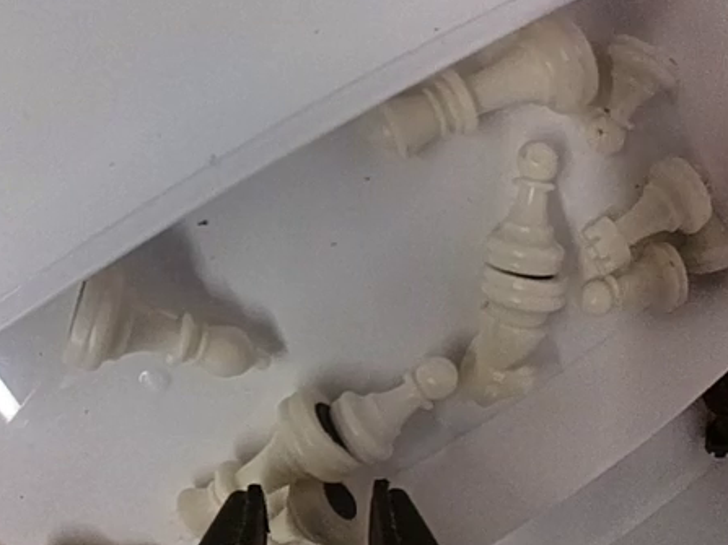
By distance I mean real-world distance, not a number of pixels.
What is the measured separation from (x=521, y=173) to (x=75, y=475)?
0.11 m

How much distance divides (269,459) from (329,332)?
29mm

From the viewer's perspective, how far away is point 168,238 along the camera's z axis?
9.5 cm

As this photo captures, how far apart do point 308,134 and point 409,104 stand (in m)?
0.02

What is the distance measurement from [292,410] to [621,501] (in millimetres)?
110

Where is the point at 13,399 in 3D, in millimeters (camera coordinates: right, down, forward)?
(-71, 28, 97)

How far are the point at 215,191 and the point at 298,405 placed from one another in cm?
4.3

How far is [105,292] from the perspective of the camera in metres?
0.08

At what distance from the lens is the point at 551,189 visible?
10.2cm

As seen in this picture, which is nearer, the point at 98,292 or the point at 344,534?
the point at 98,292

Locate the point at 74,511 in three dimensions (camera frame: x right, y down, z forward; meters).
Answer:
(-0.065, 0.056, 0.108)

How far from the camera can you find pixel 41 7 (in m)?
0.08

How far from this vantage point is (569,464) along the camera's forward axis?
109 millimetres

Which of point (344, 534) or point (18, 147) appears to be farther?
point (344, 534)

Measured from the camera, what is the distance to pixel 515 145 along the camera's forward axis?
10.2cm

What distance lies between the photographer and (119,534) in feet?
0.37

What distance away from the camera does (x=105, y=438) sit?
0.10m

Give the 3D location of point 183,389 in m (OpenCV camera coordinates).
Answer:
(-0.035, 0.023, 0.104)

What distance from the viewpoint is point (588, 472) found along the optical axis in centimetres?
10.5

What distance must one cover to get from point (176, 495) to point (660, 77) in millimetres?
132
